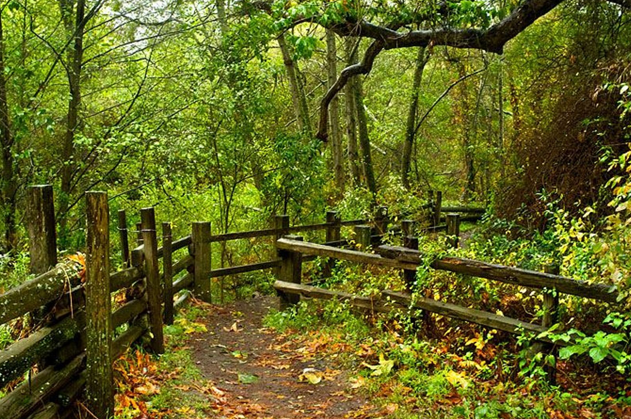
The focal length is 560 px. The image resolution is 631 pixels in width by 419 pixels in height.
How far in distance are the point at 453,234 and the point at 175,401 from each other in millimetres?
8230

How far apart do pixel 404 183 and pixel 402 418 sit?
13.1 meters

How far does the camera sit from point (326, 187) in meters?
16.4

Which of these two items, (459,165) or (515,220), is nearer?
(515,220)

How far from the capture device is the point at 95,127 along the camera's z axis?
10.5 meters

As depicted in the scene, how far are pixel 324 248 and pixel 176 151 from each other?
428 cm

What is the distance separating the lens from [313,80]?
22349 millimetres

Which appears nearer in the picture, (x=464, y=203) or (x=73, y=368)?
(x=73, y=368)

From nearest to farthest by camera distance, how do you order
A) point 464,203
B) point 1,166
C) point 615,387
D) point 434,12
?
point 615,387 < point 434,12 < point 1,166 < point 464,203

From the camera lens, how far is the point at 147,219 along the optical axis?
272 inches

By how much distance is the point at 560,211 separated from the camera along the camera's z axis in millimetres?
7145

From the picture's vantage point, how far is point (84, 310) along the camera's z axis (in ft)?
15.5

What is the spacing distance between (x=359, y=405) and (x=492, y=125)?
18438mm

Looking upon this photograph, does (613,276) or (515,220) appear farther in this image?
(515,220)

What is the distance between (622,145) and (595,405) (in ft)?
16.9

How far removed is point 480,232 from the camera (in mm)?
11612

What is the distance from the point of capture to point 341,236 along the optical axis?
43.0 ft

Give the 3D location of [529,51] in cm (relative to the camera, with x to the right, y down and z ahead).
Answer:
(550, -406, 1446)

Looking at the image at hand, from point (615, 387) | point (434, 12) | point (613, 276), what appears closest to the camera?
point (613, 276)

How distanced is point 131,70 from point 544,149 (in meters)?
8.03

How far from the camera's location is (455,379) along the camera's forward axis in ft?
18.6

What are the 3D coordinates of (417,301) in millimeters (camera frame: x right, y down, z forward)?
(1254, 1140, 6895)

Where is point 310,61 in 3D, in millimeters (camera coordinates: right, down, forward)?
(-193, -5600, 21180)
